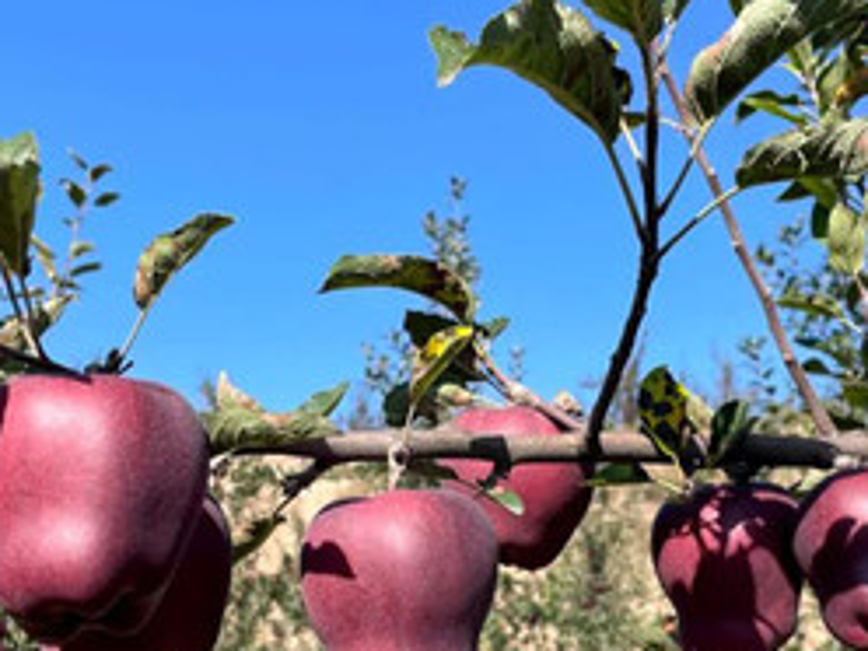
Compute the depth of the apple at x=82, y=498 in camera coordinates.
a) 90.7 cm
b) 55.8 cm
b
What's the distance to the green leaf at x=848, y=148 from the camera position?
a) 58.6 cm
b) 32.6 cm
a
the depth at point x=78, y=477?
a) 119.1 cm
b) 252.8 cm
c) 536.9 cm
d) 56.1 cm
d
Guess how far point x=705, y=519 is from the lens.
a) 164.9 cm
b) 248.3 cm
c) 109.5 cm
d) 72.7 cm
d
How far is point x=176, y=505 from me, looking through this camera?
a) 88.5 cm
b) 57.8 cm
b
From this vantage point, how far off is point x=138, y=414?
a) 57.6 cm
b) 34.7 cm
a
